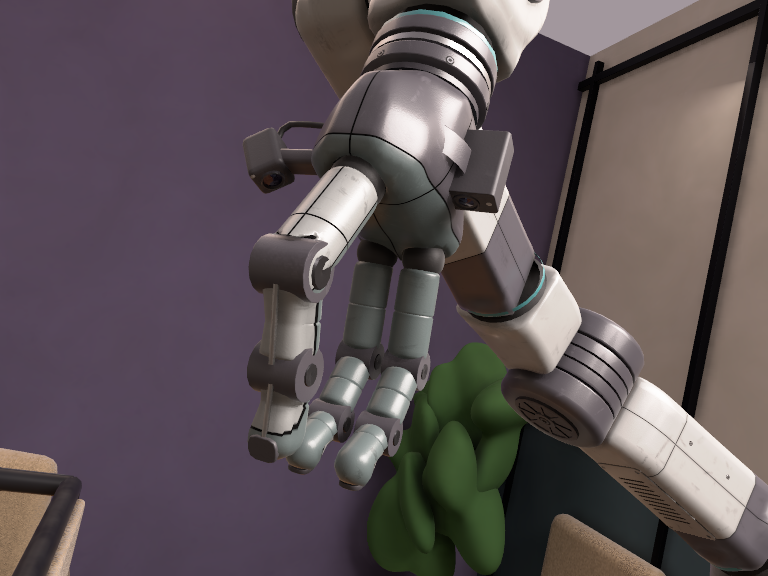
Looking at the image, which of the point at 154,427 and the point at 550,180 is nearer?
the point at 154,427

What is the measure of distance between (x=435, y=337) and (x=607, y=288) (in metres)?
0.681

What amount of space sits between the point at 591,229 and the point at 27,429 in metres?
2.131

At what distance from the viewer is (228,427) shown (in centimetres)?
213.1

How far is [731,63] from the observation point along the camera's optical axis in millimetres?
1888

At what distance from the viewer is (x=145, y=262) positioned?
6.642 ft

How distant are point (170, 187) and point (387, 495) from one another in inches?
51.46

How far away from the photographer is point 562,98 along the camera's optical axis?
2.580 m

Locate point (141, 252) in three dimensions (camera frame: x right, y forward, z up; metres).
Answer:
(-0.826, 2.019, 0.121)

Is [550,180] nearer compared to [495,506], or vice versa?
[495,506]

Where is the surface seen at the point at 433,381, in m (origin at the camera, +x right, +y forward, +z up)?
(0.172, 2.064, -0.325)

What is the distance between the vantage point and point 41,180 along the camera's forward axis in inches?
75.32

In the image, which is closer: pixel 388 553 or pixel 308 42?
pixel 308 42

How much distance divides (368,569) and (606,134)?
197.3 centimetres

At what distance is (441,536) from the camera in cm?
205.4

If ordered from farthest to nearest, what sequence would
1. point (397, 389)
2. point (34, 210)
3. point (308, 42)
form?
point (34, 210) → point (308, 42) → point (397, 389)

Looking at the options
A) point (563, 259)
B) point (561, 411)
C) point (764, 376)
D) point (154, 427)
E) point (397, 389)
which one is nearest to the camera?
point (397, 389)

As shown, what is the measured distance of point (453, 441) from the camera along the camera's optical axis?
1865 millimetres

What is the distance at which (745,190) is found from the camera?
173.3 centimetres

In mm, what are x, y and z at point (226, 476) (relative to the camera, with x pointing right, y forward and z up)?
(-566, 2133, -678)

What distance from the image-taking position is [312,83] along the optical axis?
2205mm

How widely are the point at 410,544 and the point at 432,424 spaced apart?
0.430 meters

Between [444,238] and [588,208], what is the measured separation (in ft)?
7.529
